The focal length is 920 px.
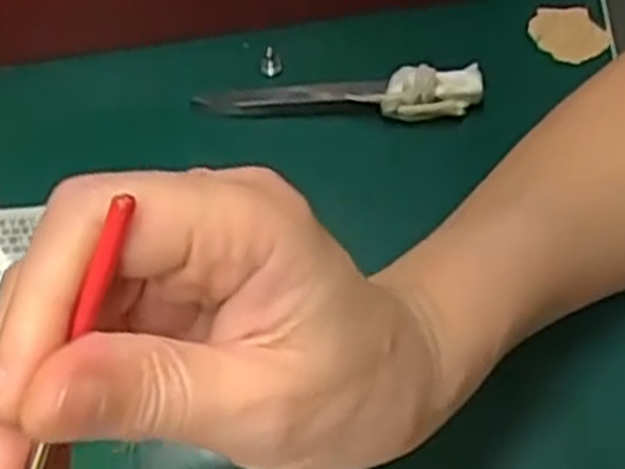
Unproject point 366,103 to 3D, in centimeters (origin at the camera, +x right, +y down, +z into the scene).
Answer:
(2.0, -4.9, 34.5)

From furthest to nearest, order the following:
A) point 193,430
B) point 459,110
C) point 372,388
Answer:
1. point 459,110
2. point 372,388
3. point 193,430

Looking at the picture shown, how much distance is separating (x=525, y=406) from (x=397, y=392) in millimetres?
99

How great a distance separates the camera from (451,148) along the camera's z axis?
353mm

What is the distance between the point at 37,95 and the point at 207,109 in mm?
70

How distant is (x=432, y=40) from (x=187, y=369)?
9.53 inches

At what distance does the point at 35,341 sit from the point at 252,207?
0.155ft

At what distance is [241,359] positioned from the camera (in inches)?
7.15

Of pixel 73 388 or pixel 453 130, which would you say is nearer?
pixel 73 388

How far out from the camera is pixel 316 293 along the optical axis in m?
0.19

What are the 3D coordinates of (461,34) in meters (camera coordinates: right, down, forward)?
(0.061, -0.082, 0.378)

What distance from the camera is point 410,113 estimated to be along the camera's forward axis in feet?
1.13

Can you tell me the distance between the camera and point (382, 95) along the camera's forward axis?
34.2 cm

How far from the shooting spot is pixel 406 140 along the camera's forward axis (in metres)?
0.35

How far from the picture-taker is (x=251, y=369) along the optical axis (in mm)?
181

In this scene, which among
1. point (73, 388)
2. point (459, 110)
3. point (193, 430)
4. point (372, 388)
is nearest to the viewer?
point (73, 388)

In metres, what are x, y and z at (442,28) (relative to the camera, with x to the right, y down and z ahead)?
(0.054, -0.085, 0.380)

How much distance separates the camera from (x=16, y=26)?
35.3 cm

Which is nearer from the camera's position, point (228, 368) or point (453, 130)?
point (228, 368)

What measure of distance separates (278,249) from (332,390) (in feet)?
0.10

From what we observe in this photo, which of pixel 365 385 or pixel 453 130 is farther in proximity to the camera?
pixel 453 130

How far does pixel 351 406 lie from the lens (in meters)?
0.19
